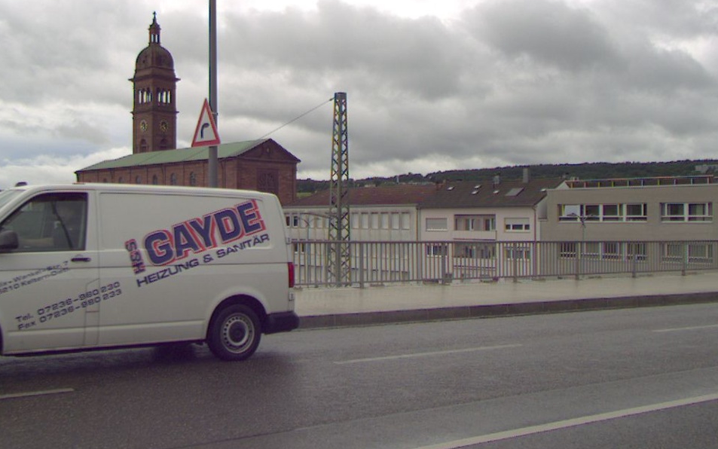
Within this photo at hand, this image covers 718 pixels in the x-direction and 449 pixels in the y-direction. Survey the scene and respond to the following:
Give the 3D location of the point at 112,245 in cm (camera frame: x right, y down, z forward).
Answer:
(-254, 21, 737)

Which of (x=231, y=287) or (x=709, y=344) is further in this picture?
(x=709, y=344)

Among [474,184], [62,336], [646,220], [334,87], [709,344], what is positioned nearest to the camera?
[62,336]

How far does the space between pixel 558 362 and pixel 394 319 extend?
3.84 metres

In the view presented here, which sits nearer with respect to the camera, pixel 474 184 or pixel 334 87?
pixel 334 87

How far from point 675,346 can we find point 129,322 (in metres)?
6.55

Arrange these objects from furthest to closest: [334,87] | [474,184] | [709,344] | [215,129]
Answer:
[474,184] > [334,87] > [215,129] > [709,344]

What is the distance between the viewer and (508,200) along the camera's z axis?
252 feet

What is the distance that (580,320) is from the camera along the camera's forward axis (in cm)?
1209

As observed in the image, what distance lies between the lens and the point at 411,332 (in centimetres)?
1018

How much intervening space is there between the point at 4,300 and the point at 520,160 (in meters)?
78.0

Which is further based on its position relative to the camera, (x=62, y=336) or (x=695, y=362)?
(x=695, y=362)

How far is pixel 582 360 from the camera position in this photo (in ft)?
26.8

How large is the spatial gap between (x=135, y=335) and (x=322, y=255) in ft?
8.33

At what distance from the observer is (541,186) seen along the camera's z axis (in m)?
76.3

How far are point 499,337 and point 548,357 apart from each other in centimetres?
160

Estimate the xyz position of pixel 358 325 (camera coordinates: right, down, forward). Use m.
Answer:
(-0.04, 1.37, 10.67)

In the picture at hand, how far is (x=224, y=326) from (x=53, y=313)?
6.38ft

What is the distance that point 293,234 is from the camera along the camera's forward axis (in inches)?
348

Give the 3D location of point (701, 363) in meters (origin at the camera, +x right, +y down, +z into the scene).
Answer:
(3.46, 1.37, 8.30)

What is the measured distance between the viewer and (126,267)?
7.43 m

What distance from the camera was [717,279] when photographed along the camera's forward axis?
19863 millimetres

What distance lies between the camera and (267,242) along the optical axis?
855 centimetres
